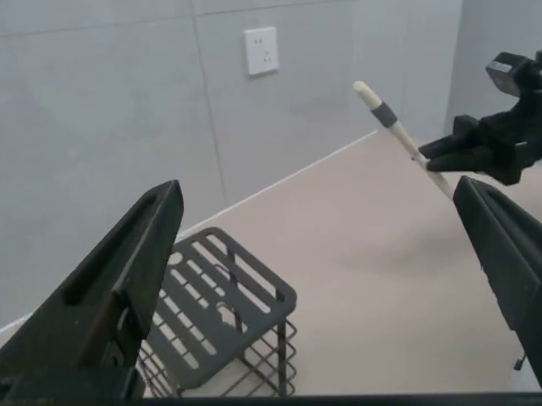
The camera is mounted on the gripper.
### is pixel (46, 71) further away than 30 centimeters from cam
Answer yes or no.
Yes.

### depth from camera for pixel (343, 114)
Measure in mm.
Approx. 1050 millimeters.

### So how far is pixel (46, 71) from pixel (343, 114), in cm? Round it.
Approx. 74 centimeters.

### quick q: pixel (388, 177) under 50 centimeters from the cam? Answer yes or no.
No.

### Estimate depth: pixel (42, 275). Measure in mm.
Approx. 604 millimeters.

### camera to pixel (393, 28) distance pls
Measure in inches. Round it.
Approx. 43 inches.

